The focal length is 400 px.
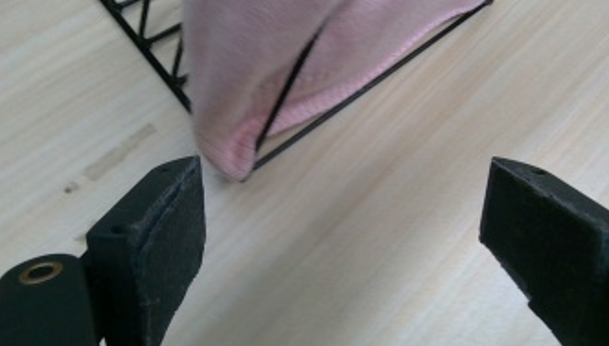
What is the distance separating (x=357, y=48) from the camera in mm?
187

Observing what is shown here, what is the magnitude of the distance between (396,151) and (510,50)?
0.10 meters

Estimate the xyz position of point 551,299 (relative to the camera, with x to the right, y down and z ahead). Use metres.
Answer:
(0.048, 0.025, 0.078)

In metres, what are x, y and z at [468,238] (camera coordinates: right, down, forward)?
(0.078, 0.031, 0.191)

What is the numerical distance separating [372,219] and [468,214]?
4.8 centimetres

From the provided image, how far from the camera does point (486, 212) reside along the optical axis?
0.10 metres

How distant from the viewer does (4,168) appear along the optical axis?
0.620 feet

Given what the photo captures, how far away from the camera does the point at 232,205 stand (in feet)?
0.62

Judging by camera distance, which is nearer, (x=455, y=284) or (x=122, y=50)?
(x=455, y=284)

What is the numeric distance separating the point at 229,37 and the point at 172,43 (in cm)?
13.2

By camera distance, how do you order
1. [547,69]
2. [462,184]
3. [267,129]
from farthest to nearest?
1. [547,69]
2. [462,184]
3. [267,129]

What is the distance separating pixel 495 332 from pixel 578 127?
0.12 meters

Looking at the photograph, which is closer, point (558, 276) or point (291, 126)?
point (558, 276)

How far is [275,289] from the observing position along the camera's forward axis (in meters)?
0.18

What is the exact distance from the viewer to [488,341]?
0.571 feet

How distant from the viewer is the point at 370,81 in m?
0.22

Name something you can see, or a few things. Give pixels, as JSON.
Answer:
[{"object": "wire rack", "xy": [140, 19]}, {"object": "pink cloth", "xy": [333, 30]}]

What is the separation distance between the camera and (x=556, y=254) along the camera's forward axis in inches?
2.99
